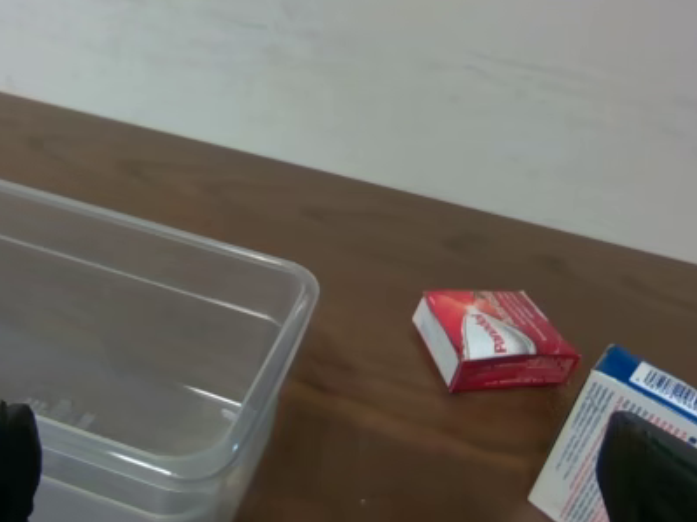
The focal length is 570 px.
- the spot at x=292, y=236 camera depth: 494 millimetres
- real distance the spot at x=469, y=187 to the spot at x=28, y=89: 523 millimetres
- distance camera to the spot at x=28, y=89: 645 millimetres
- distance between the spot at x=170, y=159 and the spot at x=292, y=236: 183 millimetres
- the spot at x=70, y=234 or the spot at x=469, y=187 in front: the spot at x=70, y=234
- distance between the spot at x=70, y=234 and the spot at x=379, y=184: 377 millimetres
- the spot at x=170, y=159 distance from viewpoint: 581 millimetres
